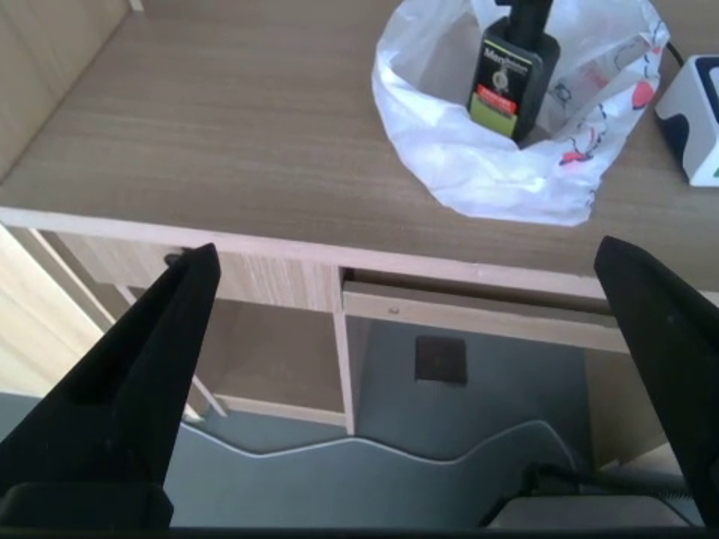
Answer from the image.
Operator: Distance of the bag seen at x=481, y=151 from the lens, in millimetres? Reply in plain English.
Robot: The camera is separated from the bag seen at x=481, y=151 by 385 millimetres.
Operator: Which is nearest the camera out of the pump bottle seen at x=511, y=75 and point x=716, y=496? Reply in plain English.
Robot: Looking at the pump bottle seen at x=511, y=75 and point x=716, y=496, the camera sits closer to point x=716, y=496.
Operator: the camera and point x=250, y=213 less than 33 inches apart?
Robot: Yes.
